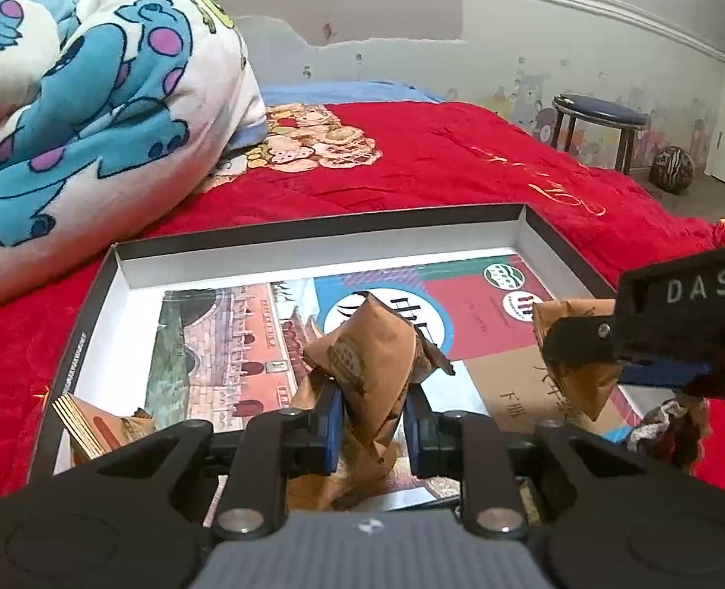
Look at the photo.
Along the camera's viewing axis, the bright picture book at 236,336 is 0.269 metres out.
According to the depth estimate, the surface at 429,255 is 0.338 metres from the camera.
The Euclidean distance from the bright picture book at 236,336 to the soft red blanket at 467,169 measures 0.346 metres.
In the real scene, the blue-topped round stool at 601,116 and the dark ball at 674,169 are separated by 1.126 metres, point to point.
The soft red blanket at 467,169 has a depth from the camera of 0.492 metres.
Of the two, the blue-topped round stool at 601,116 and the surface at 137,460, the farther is the blue-topped round stool at 601,116.
